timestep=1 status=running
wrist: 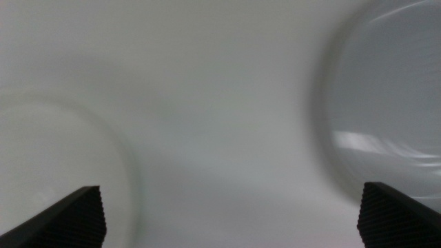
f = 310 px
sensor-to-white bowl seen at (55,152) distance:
256 mm.
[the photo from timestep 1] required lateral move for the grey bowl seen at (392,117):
Right.
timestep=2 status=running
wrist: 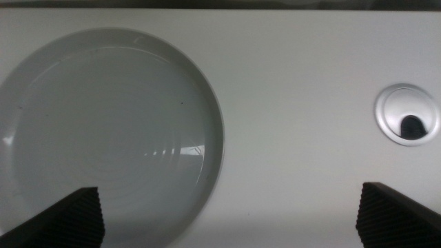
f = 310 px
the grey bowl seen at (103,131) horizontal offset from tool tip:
103 mm left.
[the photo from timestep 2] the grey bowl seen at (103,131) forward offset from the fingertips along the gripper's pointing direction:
138 mm.
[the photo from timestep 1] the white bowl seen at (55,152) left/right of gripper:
Left.
